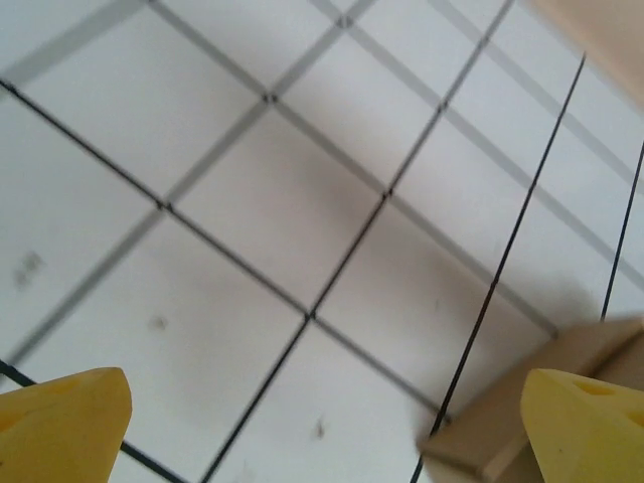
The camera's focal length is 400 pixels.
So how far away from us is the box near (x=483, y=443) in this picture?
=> 7.9 in
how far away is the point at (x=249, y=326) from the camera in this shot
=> 8.3 in
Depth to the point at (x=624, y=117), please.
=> 16.0 in
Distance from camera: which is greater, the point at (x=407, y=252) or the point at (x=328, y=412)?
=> The point at (x=407, y=252)
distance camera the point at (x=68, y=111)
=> 8.2 in
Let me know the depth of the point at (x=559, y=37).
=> 16.0 in
